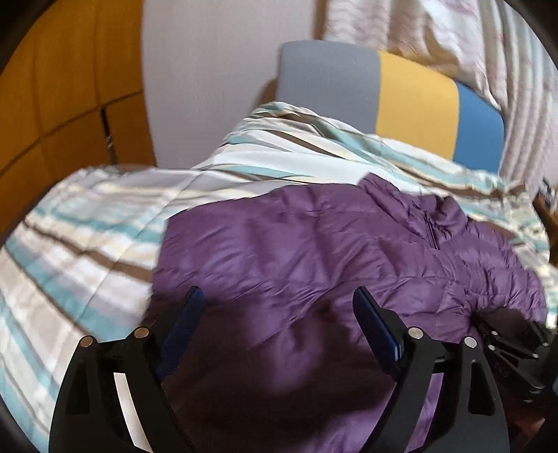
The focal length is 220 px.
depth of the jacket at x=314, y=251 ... 0.18 m
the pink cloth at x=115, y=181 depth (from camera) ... Not in view
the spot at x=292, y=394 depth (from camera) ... 0.10 m
